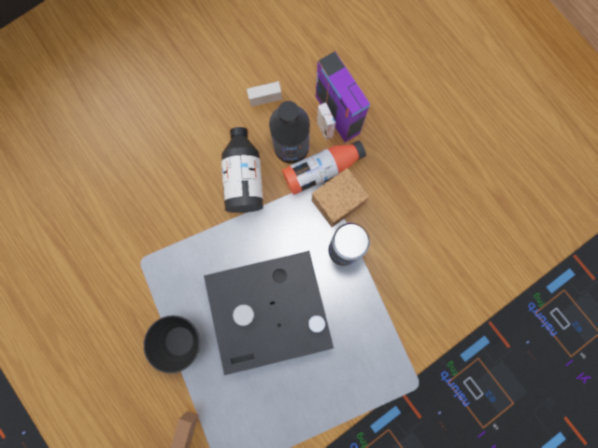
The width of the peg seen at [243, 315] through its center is 1.2 in.
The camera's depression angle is 81 degrees.
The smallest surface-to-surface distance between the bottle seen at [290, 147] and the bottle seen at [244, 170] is 1.0 in.
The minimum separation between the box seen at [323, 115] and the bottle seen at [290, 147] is 1.1 in.
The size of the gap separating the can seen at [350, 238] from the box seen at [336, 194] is 0.6 in.
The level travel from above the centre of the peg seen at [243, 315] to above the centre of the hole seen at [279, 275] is 3.1 in.
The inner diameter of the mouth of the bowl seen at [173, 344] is 3.3 in.
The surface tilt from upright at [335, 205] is 90 degrees.
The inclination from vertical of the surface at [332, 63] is 90 degrees.
